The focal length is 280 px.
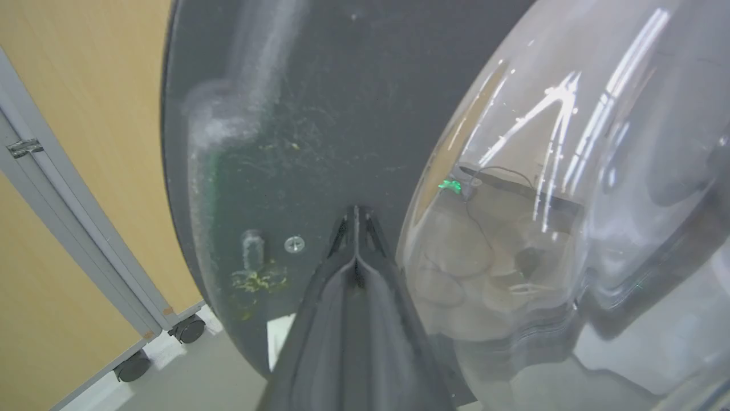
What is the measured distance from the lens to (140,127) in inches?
14.22

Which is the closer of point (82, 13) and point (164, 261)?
point (82, 13)

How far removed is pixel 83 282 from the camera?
40.4 centimetres

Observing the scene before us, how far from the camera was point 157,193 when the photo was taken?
41.2cm

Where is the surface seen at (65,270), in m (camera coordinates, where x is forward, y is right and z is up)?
(0.382, -0.431, -0.104)

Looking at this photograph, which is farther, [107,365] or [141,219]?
[107,365]

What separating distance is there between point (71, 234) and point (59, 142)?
134 millimetres

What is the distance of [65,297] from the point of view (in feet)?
1.304

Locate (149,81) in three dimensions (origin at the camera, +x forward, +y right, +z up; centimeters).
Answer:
(34.4, -27.1, 15.1)

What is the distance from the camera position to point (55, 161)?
322mm

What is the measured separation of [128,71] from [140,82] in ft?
0.055

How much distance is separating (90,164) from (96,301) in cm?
23.9

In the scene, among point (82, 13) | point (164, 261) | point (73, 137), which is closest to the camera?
point (82, 13)

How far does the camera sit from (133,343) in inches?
19.89

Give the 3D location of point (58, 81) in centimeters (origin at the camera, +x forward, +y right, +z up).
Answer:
(29.2, -34.3, 13.3)

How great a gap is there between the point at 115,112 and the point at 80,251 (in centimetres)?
21.5

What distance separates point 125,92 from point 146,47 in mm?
63

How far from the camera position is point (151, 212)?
0.419m

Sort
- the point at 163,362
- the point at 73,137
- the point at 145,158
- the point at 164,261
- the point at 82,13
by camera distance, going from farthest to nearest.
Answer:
the point at 163,362 > the point at 164,261 > the point at 145,158 > the point at 73,137 > the point at 82,13

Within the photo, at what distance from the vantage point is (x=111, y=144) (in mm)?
350

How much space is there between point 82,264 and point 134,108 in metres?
0.249

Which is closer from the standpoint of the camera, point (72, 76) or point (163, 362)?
point (72, 76)

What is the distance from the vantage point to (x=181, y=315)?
1.789 ft
